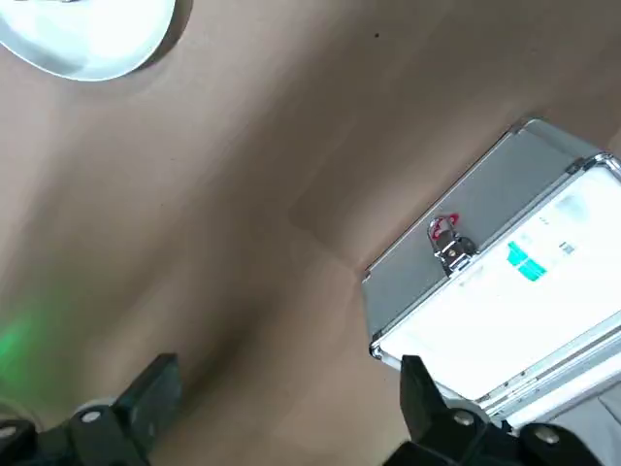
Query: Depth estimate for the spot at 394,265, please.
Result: around 0.398 m
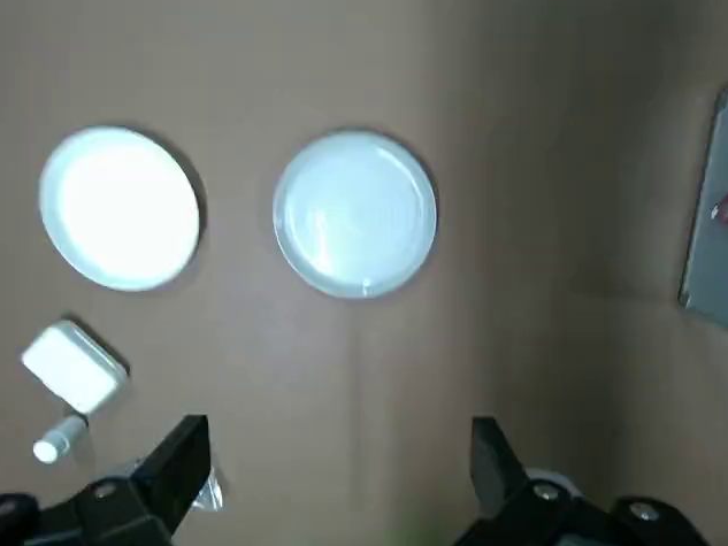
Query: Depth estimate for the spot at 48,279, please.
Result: around 0.554 m
